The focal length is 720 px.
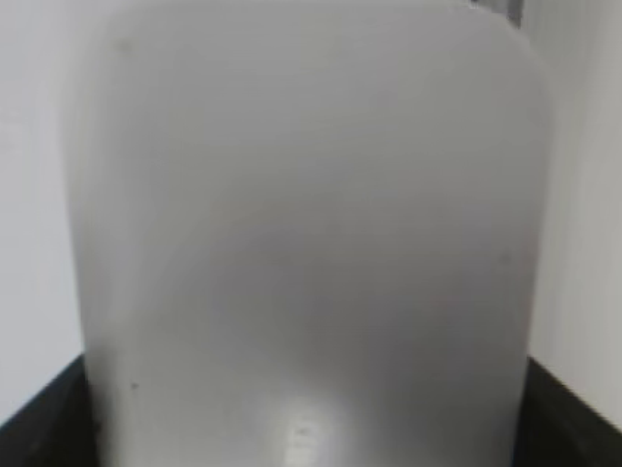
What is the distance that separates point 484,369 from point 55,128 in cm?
15.9

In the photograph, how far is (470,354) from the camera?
0.333ft

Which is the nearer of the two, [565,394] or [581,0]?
[565,394]

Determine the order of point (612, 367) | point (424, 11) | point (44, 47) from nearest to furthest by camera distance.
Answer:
1. point (424, 11)
2. point (44, 47)
3. point (612, 367)

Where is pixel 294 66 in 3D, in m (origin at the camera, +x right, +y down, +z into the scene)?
(-0.002, -0.020, 0.088)

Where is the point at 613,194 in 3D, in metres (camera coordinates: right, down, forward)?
(0.096, -0.012, 0.231)

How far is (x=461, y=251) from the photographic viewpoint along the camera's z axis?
0.097 m

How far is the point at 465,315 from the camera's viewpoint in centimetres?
10.0

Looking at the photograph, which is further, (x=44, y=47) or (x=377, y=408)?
(x=44, y=47)

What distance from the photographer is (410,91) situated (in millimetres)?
90

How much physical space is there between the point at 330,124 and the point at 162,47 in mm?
22

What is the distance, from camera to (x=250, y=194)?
93 millimetres

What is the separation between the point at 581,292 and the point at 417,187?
0.168 metres

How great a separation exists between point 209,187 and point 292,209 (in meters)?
0.011

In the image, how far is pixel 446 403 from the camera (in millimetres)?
103

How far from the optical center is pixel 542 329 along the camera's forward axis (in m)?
0.245

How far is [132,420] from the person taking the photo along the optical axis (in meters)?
0.102

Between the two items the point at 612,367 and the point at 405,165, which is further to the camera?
the point at 612,367

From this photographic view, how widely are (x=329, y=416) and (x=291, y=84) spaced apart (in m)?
0.047

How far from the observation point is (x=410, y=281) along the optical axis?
0.097 meters

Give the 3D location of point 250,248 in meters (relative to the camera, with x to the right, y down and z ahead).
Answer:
(-0.008, 0.002, 0.095)

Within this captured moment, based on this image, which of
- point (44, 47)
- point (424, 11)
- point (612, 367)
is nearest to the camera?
point (424, 11)
